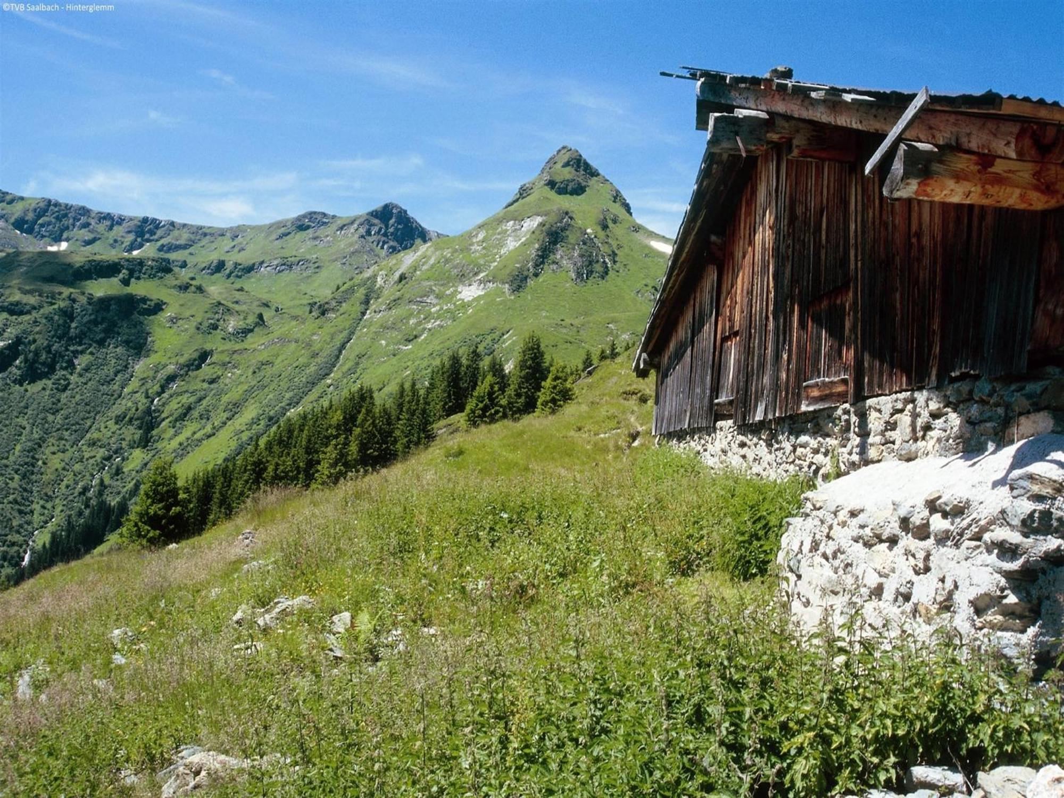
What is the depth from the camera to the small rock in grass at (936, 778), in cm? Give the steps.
Edge pixels: (905, 778), (967, 783)
True span across the line of sight: about 33.7 cm
Span in the image = sqrt((967 - 905)^2 + (783 - 778)^2) = 62 px
Focal length: about 670 px
Depth = focal length * true span / span in the image = 670 * 33.7 / 62 = 364.2 cm
